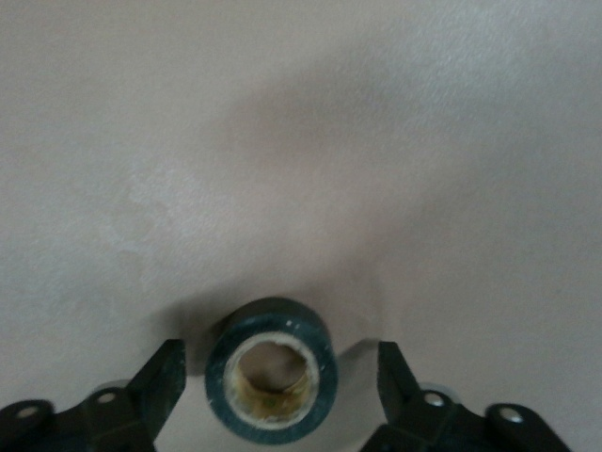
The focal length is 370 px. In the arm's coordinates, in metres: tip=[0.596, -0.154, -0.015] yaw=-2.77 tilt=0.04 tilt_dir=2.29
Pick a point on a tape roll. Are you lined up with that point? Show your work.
Tape roll: pixel (273, 399)
Going straight down, the gripper lands at: (281, 368)
Error right in the image: about -0.003 m
Error up in the image: about -0.004 m
Image right, in the arm's axes = (cos(yaw), sin(yaw)) = (cos(-2.77), sin(-2.77)) = (-0.932, -0.363)
Image up, in the arm's axes = (-sin(yaw), cos(yaw)) = (0.363, -0.932)
Move = error right * image right + error up * image up = -0.003 * (-0.932, -0.363) + (-0.004) * (0.363, -0.932) = (0.001, 0.005) m
Target = tip + move = (0.596, -0.154) + (0.001, 0.005) = (0.597, -0.149) m
Length of the move = sqrt(0.001^2 + 0.005^2) = 0.005 m
Lined up (within 0.02 m)? 0.005 < 0.02, so yes
